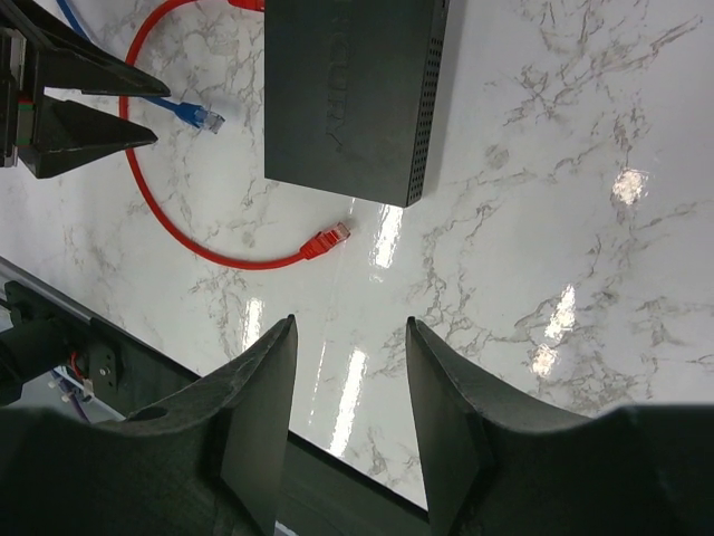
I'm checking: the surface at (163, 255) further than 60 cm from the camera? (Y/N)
N.

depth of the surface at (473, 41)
22.4 cm.

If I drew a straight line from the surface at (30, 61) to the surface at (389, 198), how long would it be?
20.0 cm.

